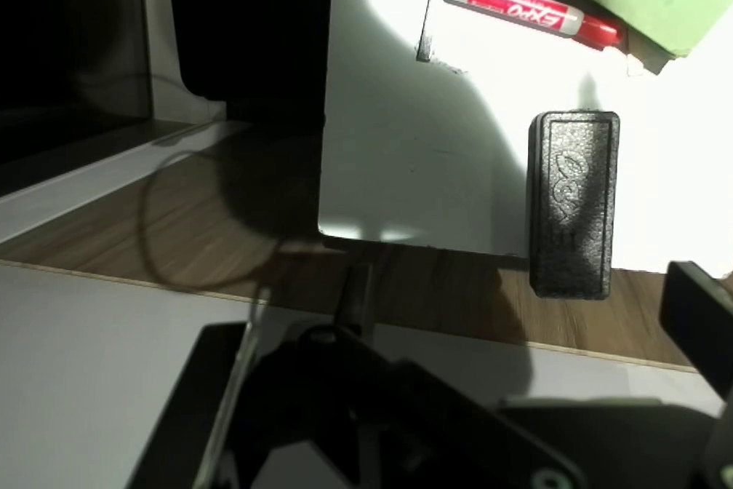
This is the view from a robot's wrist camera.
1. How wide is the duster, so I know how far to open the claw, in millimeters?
56
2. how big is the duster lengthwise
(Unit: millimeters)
126
